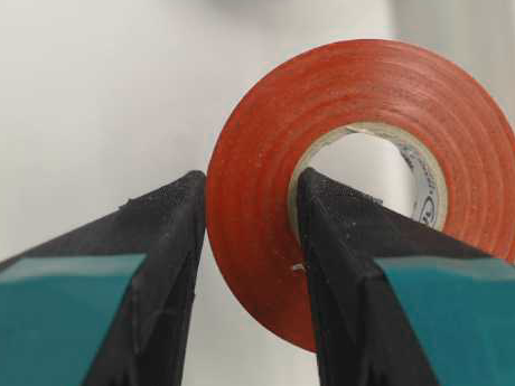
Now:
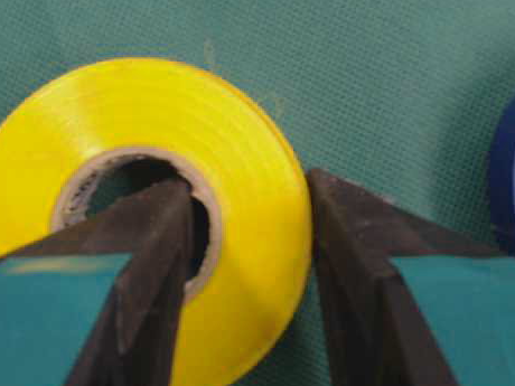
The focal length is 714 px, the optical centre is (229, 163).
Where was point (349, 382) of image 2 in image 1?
on the gripper
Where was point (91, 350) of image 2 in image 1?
on the gripper
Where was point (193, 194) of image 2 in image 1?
moved
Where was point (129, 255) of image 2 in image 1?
on the gripper
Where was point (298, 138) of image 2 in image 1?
out of view
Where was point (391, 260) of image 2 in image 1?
on the gripper
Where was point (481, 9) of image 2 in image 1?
out of view
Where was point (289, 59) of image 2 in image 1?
out of view
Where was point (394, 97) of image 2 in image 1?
out of view
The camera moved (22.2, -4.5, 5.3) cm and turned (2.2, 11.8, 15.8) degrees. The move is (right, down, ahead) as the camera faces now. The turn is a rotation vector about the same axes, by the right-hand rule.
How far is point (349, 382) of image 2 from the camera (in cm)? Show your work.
Same point in image 1: it moves with the camera, so can't triangulate
Depth by eye ≈ 12.0 cm
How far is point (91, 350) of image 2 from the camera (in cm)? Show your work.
Same point in image 1: it moves with the camera, so can't triangulate
Depth by eye ≈ 8.1 cm
